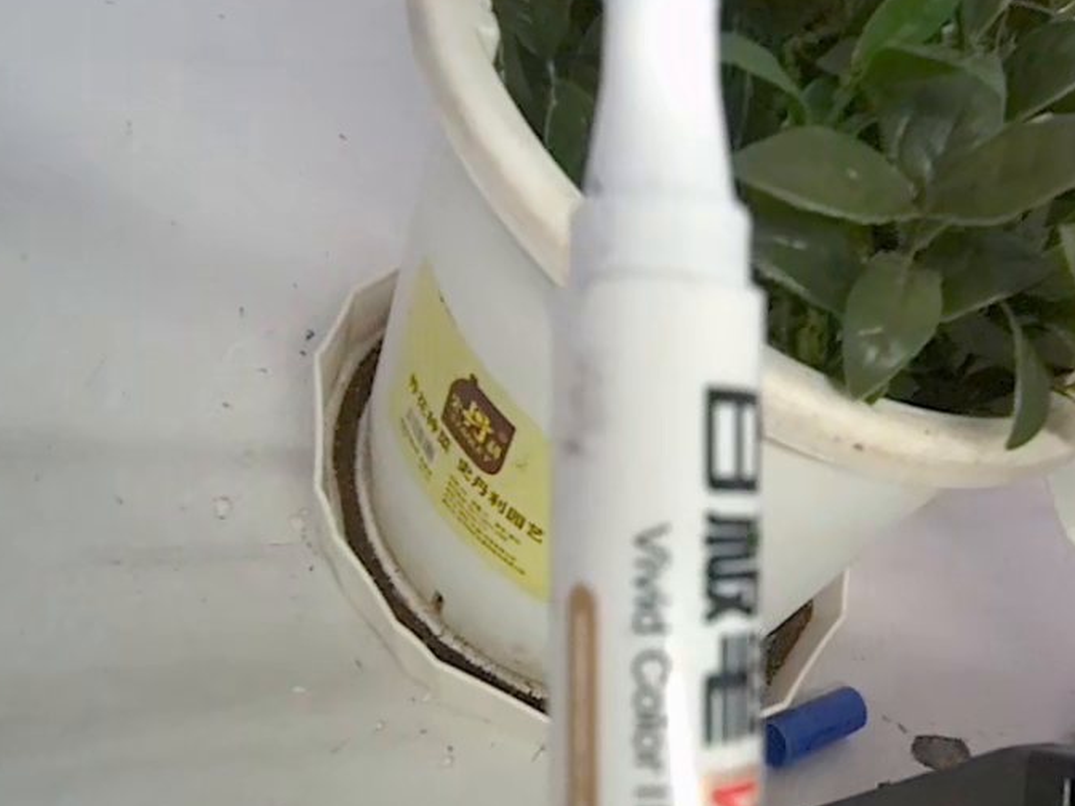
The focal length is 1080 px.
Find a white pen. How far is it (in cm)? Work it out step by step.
Position in the image: (658, 314)
Edges: (551, 713), (758, 713)
Apparent size = 758 - 551 = 207 px
Physical size ≈ 1.2 cm
Depth = focal length × physical size / apparent size = 1080 × 1.2 / 207 = 6.3 cm
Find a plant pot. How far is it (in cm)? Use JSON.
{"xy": [456, 467], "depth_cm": 23.7}
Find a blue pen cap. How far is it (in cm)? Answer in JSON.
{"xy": [818, 722], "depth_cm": 31.1}
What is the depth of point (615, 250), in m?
0.07
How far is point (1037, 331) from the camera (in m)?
0.17
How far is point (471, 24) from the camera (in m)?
0.18
